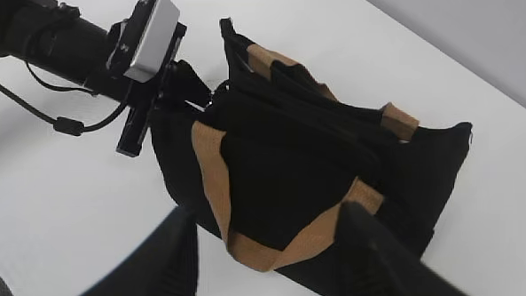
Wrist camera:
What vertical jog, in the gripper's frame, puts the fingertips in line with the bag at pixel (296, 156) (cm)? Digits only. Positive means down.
6.7

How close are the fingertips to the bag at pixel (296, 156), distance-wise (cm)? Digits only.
20.8

